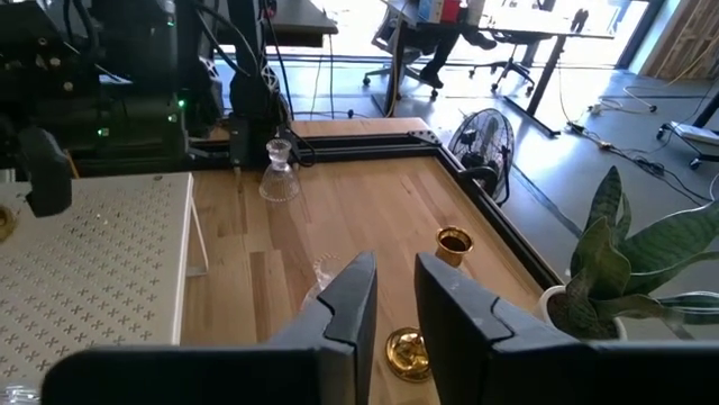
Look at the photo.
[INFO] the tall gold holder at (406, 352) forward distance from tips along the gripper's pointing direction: 0.244 m
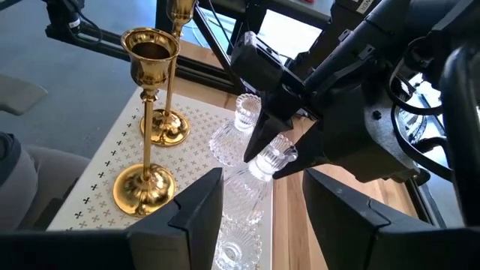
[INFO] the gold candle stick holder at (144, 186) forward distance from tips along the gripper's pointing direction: 0.134 m
